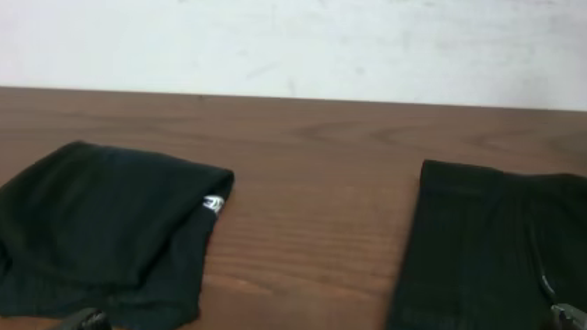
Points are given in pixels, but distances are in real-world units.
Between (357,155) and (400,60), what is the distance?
16.2 centimetres

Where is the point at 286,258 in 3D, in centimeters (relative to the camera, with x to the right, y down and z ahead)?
(-0.5, 7.2, 35.1)

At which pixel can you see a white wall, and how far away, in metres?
[339,3], 0.538 metres

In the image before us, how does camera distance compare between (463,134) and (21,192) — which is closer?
(21,192)

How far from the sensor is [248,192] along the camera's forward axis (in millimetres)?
428

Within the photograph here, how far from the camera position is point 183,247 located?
0.35m

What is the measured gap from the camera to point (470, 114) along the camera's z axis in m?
0.57

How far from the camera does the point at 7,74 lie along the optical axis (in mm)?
638

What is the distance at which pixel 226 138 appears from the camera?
518mm

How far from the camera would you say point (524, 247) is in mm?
338

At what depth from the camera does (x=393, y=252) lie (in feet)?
1.17

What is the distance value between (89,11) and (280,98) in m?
0.26

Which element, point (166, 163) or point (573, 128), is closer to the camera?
point (166, 163)

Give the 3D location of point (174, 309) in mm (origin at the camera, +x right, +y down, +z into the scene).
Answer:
(-77, 96, 304)

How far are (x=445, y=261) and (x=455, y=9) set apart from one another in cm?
33.5

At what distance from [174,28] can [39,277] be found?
1.167ft

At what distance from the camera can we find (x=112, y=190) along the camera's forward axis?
379 mm

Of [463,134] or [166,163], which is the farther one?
[463,134]
